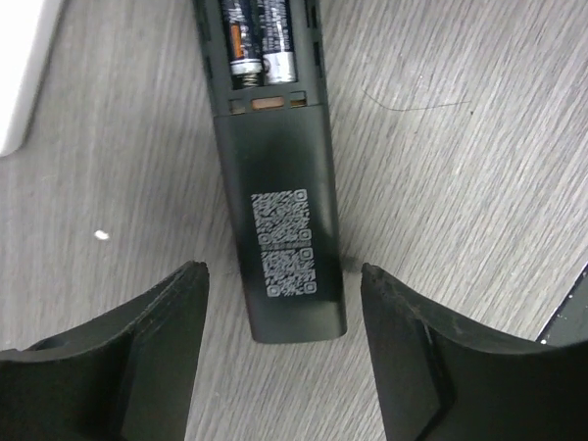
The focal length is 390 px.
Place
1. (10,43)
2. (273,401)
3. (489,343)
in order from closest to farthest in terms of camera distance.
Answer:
(489,343)
(10,43)
(273,401)

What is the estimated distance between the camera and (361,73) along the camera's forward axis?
132 millimetres

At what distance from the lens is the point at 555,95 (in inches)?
5.19

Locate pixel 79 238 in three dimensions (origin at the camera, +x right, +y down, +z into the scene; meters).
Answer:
(-0.088, 0.007, 0.157)

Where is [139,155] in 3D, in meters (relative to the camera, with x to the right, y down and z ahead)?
(-0.058, -0.025, 0.144)

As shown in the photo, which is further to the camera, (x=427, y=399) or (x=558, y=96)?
(x=558, y=96)

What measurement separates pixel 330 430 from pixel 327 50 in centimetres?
17.1

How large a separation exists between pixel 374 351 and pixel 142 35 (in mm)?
130

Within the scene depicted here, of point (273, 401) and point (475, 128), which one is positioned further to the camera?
point (273, 401)

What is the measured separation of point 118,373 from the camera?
68 mm

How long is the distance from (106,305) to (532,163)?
0.182m

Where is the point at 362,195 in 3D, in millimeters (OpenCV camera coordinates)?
(26, -9, 146)

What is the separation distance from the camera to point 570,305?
159mm

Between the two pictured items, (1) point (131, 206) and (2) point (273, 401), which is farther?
(2) point (273, 401)

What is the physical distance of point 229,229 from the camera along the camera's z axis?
0.153 meters

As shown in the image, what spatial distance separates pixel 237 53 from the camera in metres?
0.118

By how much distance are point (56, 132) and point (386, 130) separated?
122 millimetres

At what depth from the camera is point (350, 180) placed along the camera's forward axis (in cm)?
14.5

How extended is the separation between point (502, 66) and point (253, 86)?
84mm

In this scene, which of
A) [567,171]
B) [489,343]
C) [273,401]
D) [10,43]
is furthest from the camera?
[273,401]

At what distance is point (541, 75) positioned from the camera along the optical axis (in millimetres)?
130

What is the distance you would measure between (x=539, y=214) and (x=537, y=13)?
7.0 cm

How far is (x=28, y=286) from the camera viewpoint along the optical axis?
166mm
